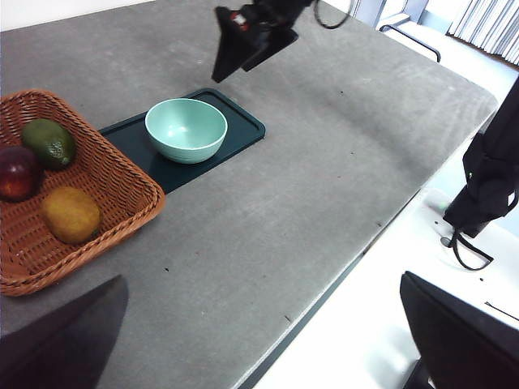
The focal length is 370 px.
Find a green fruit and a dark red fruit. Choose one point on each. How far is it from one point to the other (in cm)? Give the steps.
Green fruit: at (49, 143), depth ≈ 47.7 cm
Dark red fruit: at (16, 172), depth ≈ 43.8 cm
Gap in the image plane ≈ 4.2 cm
Depth gap = 47.7 - 43.8 = 3.9 cm
Total distance = √(gap in the image plane² + depth gap²) = √(4.2² + 3.9²) = 5.7 cm
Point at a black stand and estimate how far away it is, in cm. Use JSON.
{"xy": [486, 186], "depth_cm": 51.3}
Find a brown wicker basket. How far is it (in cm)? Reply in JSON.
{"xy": [122, 173], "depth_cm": 47.4}
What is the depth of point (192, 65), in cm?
76.7
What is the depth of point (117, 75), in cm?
69.6
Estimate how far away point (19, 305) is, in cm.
39.7
